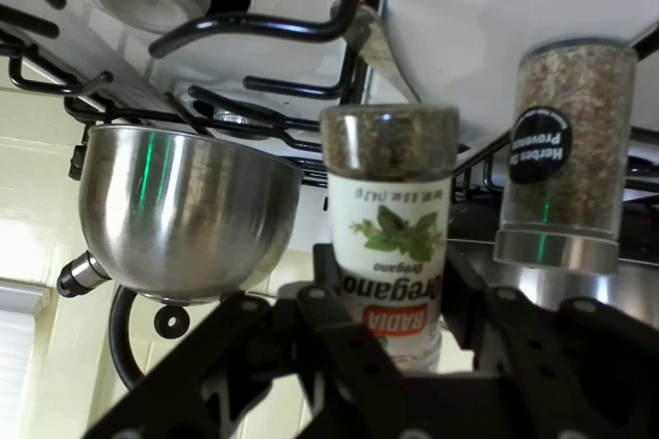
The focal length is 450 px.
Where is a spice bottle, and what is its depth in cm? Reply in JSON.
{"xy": [388, 142], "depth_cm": 12.6}
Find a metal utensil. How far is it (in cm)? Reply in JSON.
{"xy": [188, 200], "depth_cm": 33.8}
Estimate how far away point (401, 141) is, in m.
0.125
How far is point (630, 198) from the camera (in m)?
0.331
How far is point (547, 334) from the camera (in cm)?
10.0
